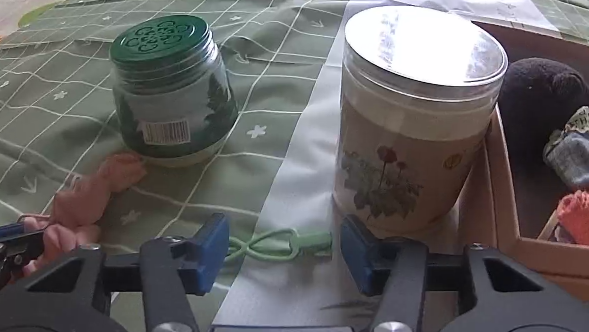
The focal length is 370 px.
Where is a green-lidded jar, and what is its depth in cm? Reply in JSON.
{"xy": [174, 96], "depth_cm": 21.1}
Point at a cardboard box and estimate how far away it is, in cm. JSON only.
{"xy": [504, 177], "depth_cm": 13.1}
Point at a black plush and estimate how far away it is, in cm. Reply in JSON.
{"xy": [544, 91], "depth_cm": 17.6}
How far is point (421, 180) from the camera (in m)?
0.155
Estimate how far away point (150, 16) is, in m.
0.463
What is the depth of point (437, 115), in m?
0.134
